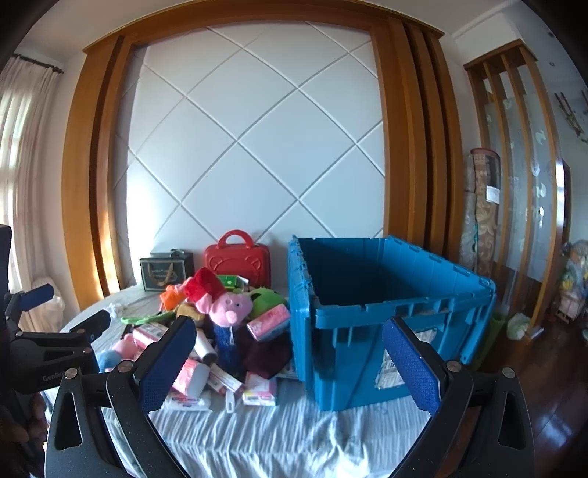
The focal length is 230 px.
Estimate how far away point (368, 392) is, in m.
0.388
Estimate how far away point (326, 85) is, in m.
0.932
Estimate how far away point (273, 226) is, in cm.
109.3
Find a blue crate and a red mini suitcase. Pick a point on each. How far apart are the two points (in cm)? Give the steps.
Blue crate: pixel (346, 286), depth ≈ 87.8 cm
Red mini suitcase: pixel (248, 259), depth ≈ 94.1 cm
Difference in the image plane ≈ 41.1 cm
Depth difference = 94.1 − 87.8 = 6.3 cm
Straight-line distance = √(difference in the image plane² + depth difference²) = √(41.1² + 6.3²) = 41.6 cm
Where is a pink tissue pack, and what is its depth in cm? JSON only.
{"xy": [272, 322], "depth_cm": 57.7}
